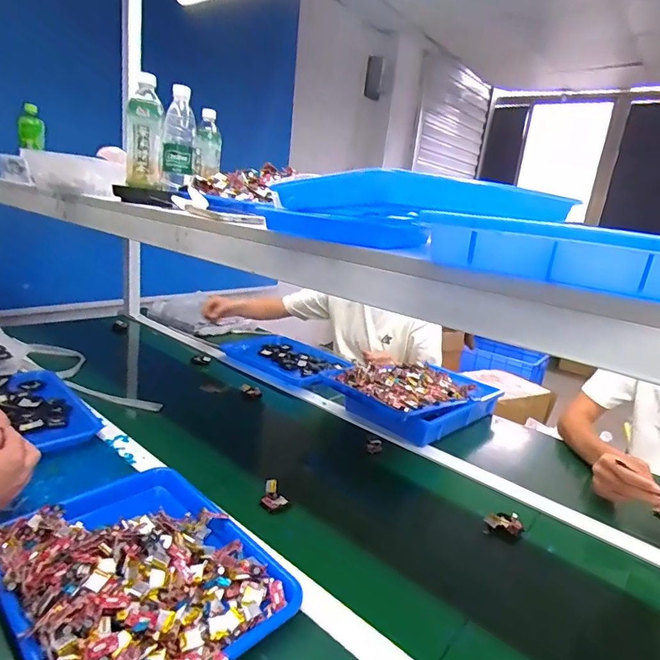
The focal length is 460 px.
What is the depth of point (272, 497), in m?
0.707
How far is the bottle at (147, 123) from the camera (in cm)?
83.5
